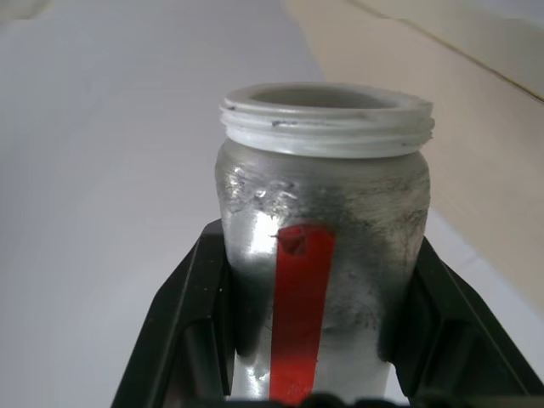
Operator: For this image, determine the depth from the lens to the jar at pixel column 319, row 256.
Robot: Approximately 5.8 cm.
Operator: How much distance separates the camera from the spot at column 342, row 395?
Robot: Approximately 7.3 cm.
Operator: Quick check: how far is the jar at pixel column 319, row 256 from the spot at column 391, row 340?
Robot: Approximately 3.0 cm.
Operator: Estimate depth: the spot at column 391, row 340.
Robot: Approximately 7.2 cm.
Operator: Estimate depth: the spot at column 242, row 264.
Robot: Approximately 6.5 cm.
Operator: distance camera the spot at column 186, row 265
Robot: Approximately 7.0 cm.
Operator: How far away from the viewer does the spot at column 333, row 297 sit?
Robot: Approximately 6.1 cm.
